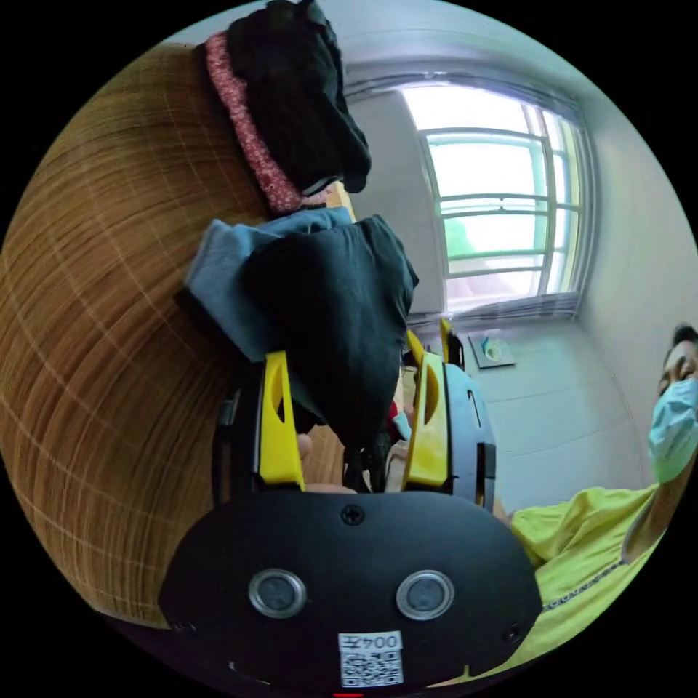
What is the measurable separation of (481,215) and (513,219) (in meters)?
0.49

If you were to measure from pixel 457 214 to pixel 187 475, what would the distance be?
2.71 m

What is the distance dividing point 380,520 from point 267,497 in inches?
1.28

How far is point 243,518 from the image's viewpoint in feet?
0.14

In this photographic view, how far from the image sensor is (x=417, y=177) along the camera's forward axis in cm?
154.0

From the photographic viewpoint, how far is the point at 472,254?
2158 mm

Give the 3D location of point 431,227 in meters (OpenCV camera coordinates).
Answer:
(0.911, -1.444, 1.955)

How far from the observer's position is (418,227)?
197.7 cm

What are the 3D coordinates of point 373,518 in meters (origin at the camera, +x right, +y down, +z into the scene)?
(0.006, 0.044, 0.045)

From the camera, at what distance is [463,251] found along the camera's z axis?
2.15 m

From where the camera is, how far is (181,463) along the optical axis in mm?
132

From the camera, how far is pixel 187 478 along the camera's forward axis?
13.0 centimetres

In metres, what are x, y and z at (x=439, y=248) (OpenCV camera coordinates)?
(1.068, -1.285, 2.148)

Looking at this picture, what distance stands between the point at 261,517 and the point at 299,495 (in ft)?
0.04

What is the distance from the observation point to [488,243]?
78.86 inches

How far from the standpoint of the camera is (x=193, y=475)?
0.14m

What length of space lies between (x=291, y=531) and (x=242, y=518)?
1.5cm
